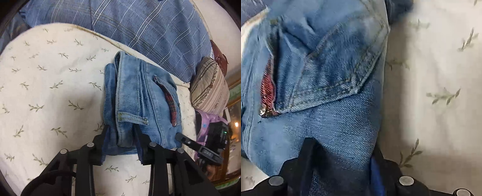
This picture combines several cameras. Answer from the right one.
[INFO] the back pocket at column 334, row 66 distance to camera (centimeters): 11.9
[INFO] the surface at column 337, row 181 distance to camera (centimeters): 10.6
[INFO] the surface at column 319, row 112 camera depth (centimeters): 11.6
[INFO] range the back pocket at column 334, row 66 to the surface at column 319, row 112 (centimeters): 3.0
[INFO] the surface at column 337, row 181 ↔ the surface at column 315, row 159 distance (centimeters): 1.8
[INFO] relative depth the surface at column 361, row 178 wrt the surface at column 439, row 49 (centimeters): -4.4
